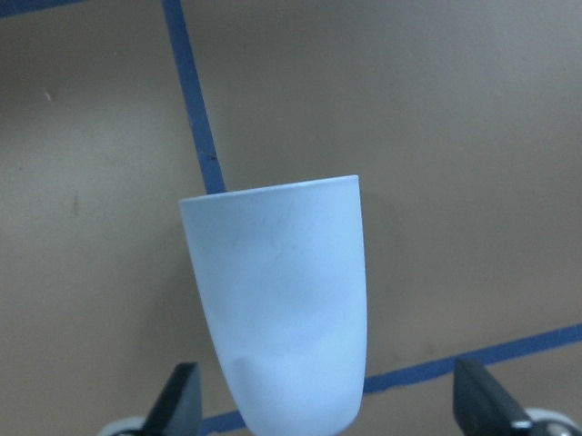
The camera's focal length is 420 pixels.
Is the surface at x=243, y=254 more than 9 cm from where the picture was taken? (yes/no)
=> yes
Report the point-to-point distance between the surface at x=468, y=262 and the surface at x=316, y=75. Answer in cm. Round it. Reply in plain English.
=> About 13 cm apart.
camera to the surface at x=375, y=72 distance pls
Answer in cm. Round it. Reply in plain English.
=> About 23 cm from the camera.
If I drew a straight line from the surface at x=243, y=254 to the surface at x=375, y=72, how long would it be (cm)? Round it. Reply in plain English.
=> Somewhere around 14 cm.
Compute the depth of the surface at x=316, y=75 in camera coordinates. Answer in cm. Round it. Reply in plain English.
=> It's 23 cm away.
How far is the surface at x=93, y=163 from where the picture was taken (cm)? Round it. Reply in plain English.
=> Looks like 22 cm.
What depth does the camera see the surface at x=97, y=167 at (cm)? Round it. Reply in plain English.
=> 22 cm or so.
